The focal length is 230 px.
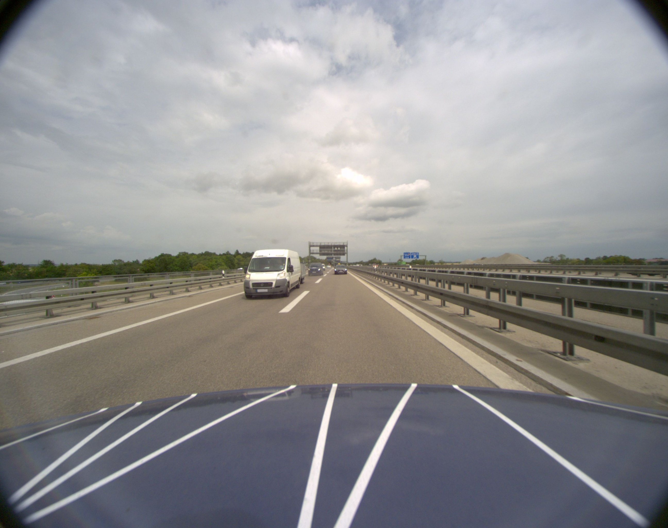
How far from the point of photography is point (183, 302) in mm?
11422

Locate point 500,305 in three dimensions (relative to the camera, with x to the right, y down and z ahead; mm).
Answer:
(6326, 1482, 9005)

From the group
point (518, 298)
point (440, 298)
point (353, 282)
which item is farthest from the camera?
point (353, 282)

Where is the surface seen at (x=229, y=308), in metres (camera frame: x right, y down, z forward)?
(-4.27, 1.67, 9.44)

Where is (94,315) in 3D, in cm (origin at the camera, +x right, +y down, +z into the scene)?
(-836, 171, 815)

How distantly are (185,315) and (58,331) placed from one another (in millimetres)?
3016

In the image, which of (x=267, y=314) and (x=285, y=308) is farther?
(x=285, y=308)

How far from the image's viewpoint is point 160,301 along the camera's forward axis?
36.9ft

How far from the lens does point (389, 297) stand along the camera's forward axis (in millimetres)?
10898

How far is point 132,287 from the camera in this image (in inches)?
401

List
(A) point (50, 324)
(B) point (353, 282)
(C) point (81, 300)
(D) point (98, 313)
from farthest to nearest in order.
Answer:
(B) point (353, 282) → (D) point (98, 313) → (C) point (81, 300) → (A) point (50, 324)

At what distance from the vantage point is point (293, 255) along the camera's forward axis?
13965 mm

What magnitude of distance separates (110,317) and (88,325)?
1.09 m

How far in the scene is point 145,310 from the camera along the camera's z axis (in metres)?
9.47

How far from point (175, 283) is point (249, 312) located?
707 cm

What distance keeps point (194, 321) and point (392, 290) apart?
9.60 meters

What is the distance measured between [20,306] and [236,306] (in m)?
6.27

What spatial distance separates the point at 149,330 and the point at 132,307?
15.0 ft

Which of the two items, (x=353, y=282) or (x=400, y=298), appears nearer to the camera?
(x=400, y=298)

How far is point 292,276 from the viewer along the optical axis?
1253 centimetres

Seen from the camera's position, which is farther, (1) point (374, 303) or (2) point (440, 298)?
(1) point (374, 303)

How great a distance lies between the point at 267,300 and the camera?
1127 centimetres

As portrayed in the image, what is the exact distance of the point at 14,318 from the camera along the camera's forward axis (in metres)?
6.27
